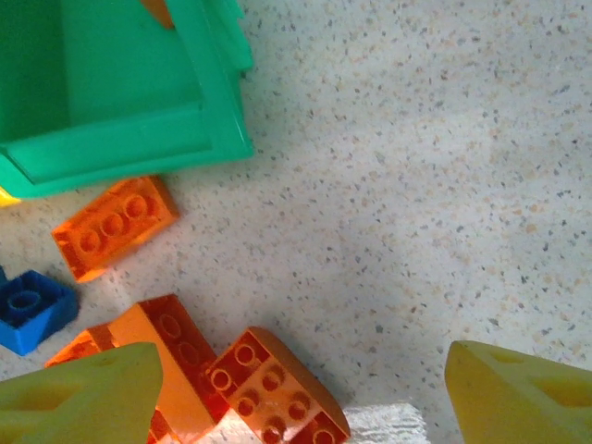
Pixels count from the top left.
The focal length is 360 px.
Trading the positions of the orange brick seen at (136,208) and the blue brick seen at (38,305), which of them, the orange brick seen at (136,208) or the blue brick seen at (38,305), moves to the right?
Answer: the blue brick
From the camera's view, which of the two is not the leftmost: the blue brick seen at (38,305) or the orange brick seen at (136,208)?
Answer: the orange brick
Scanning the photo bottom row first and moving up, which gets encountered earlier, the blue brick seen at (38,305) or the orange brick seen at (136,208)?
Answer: the blue brick
